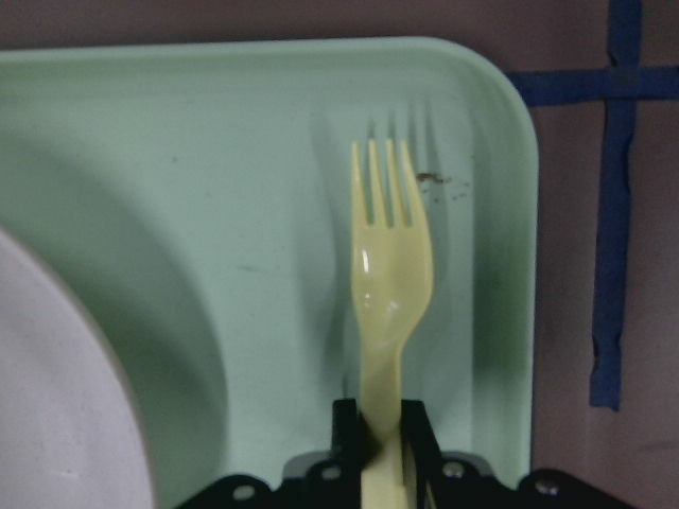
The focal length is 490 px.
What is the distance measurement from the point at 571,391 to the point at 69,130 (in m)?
0.173

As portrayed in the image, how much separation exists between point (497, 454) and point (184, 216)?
0.406 feet

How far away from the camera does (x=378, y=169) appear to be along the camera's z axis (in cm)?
14.3

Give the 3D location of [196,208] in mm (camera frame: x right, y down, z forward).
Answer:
(-43, -14, 147)

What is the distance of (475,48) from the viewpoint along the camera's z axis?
144 millimetres

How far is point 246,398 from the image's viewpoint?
154 millimetres

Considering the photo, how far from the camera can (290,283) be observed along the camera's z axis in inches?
5.92

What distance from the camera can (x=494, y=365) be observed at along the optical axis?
155 mm

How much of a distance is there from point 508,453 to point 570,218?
7.7 centimetres

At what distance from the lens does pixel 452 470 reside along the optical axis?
0.113 m

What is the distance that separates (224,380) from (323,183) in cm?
6.8

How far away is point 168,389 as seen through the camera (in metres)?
0.154

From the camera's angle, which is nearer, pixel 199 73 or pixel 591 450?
pixel 199 73

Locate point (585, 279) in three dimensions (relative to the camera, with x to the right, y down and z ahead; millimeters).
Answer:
(76, 7, 154)

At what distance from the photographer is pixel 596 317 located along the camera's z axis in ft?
0.510

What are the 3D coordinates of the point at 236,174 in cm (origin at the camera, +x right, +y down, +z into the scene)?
(-3.1, -2.4, 14.6)

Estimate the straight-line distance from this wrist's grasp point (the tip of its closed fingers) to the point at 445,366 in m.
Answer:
0.031

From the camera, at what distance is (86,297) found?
0.493 ft

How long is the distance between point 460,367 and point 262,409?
0.210 feet

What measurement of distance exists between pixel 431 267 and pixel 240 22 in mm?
89

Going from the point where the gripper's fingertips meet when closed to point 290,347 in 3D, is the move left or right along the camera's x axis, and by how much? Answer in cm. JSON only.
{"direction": "left", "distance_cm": 2.8}

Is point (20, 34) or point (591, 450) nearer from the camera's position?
point (20, 34)

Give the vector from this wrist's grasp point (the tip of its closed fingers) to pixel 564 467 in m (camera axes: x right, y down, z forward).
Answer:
(0.062, 0.012, 0.002)
